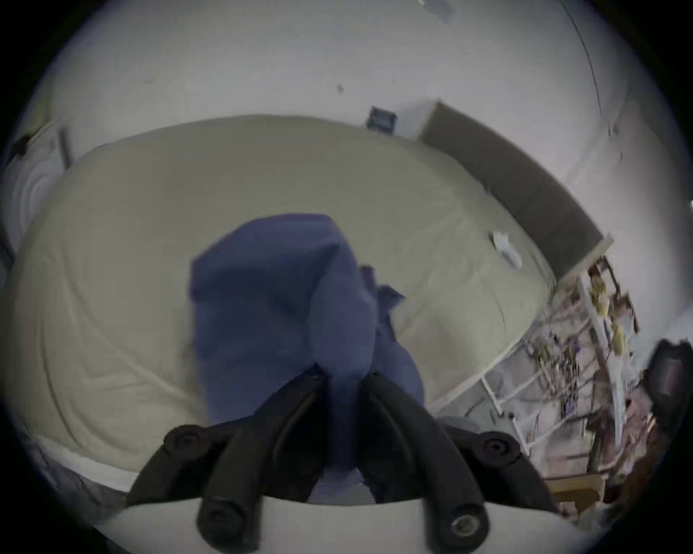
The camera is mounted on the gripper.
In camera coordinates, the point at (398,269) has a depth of 31.9 cm.
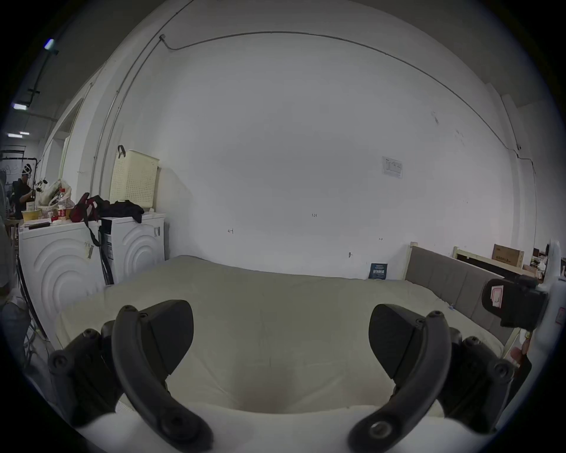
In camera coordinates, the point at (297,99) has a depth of 119.0 cm.
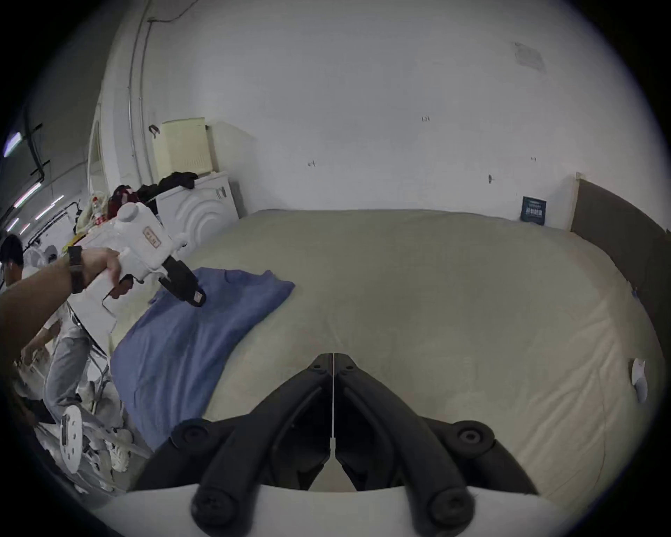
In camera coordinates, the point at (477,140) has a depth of 66.3 cm.
